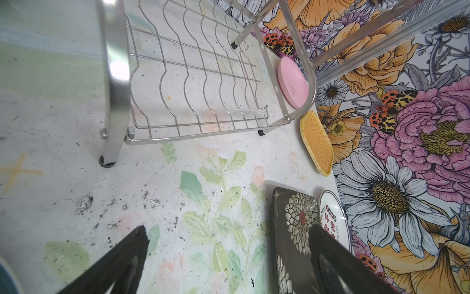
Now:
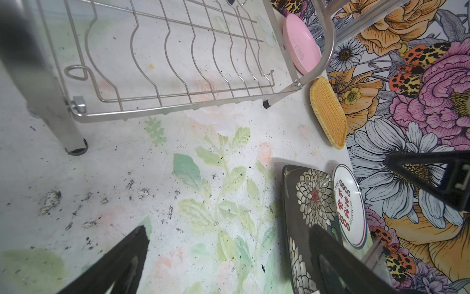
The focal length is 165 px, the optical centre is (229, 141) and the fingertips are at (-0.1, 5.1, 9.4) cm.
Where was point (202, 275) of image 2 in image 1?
[199, 282]
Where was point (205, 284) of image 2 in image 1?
[200, 291]
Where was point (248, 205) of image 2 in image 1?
[241, 221]
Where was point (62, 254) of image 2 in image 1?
[89, 249]
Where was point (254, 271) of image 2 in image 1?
[244, 284]
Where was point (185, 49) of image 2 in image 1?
[196, 85]
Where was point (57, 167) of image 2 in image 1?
[91, 176]
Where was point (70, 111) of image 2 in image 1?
[125, 137]
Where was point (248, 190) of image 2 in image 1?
[242, 208]
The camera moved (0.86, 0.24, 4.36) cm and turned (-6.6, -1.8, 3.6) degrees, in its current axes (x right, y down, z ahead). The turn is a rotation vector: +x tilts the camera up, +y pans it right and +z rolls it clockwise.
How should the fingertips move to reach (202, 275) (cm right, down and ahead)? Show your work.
In image 1: (199, 282)
Lens distortion: small
With the camera's turn undone = (199, 282) rotated by (6.6, 1.8, -3.6) degrees = (214, 253)
Parallax in y = 253 − 275 = -22 px
Pixels from centre = 253 − 141 = 112 px
Depth = (focal length × move down − pixels from centre × move ahead) / parallax = (165 × 0.24 − 112 × 4.36) / (-22) = (39.6 − 488.32) / (-22) = -448.72 / (-22) = 20.4 cm
Right of the camera ≈ -3.3 cm
Down from the camera ≈ 15.5 cm
Offset = (right, down, depth) − fingertips = (-3.3, 15.5, 20.4) − (-0.1, 5.1, 9.4) = (-3.2, 10.4, 11.0) cm
Would closing now pinch that exact spot? no
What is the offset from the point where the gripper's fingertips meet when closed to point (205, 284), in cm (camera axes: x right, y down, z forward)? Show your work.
In image 1: (200, 291)
Lens distortion: small
With the camera's turn undone = (200, 291) rotated by (6.6, 1.8, -3.6) degrees = (216, 260)
Parallax in y = 260 − 284 = -24 px
Pixels from centre = 260 − 141 = 119 px
Depth = (focal length × move down − pixels from centre × move ahead) / parallax = (165 × 0.24 − 119 × 4.36) / (-24) = (39.6 − 518.84) / (-24) = -479.24 / (-24) = 20.0 cm
Right of the camera ≈ -2.9 cm
Down from the camera ≈ 16.2 cm
Offset = (right, down, depth) − fingertips = (-2.9, 16.2, 20.0) − (-0.1, 5.1, 9.4) = (-2.8, 11.1, 10.6) cm
Would closing now pinch that exact spot? no
